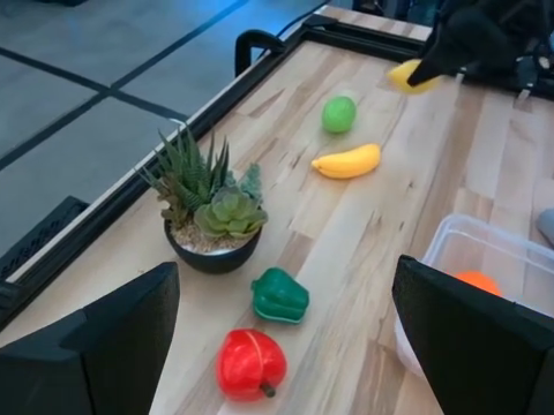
pixel (184, 156) camera distance: 369mm.
pixel (124, 310) camera distance: 71mm.
pixel (137, 366) camera distance: 76mm.
pixel (227, 294) camera distance: 390mm.
pixel (85, 234) camera distance: 411mm.
